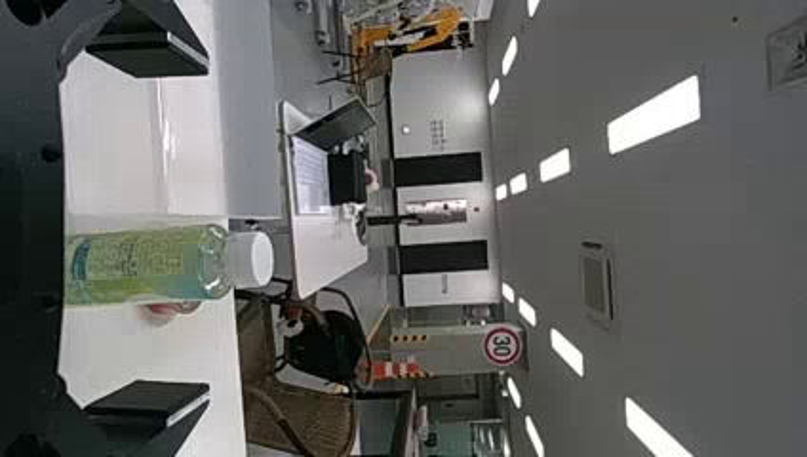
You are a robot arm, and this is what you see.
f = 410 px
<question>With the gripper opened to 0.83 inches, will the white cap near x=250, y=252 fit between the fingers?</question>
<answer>no</answer>
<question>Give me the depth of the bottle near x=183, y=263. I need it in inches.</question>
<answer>around 10.6 inches</answer>
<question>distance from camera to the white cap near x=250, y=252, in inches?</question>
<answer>around 10.9 inches</answer>
